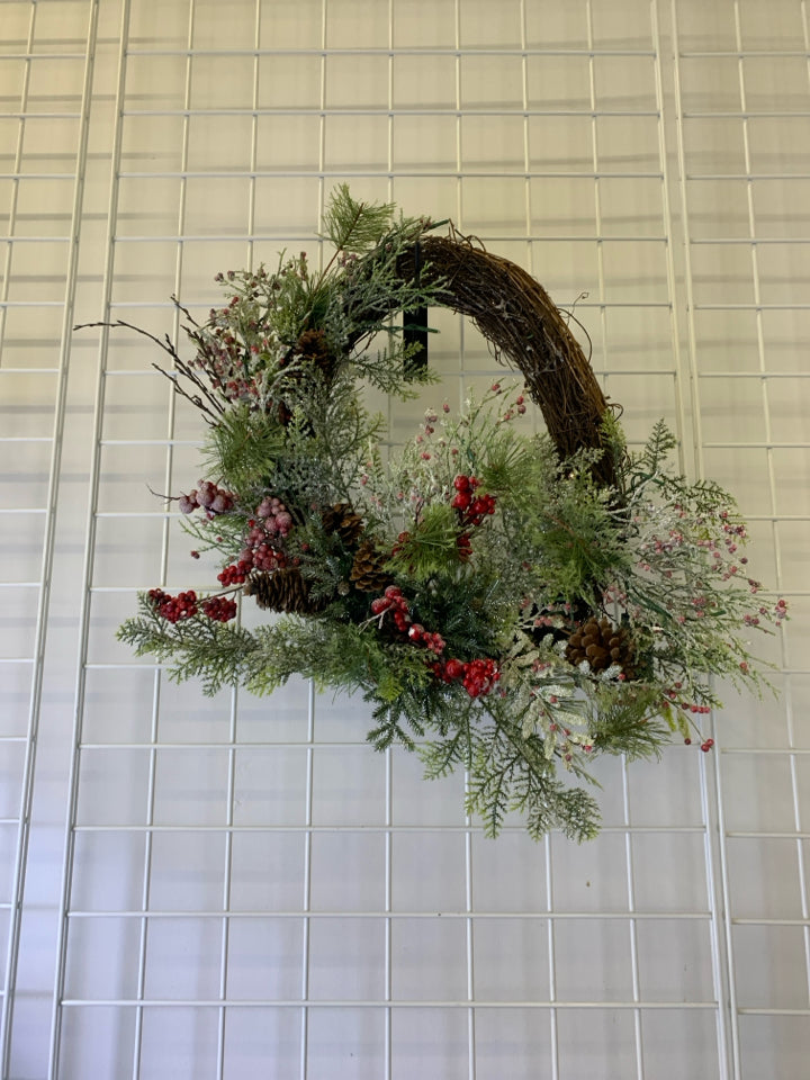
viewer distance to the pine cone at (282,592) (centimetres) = 112.9
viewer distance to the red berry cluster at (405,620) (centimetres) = 112.2
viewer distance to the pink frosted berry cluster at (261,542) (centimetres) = 113.2
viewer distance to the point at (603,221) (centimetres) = 142.1
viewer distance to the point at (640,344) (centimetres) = 139.7
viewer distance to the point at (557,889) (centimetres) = 130.8
